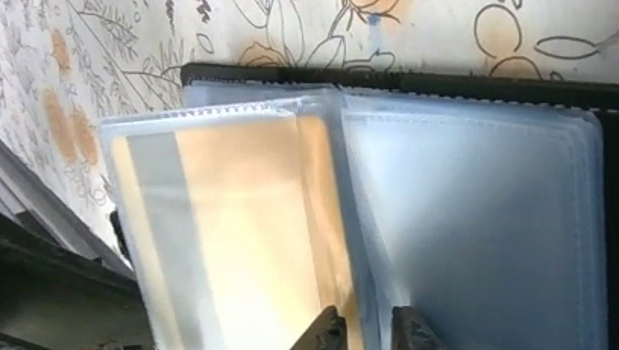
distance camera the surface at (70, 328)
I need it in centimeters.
Looks like 18.4 cm.
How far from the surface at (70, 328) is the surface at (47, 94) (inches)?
About 7.8 in, straight-line.
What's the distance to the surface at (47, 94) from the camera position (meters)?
It's about 0.352 m away.
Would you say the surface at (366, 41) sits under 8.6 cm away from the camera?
Nope
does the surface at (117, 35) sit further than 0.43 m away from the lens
Nope
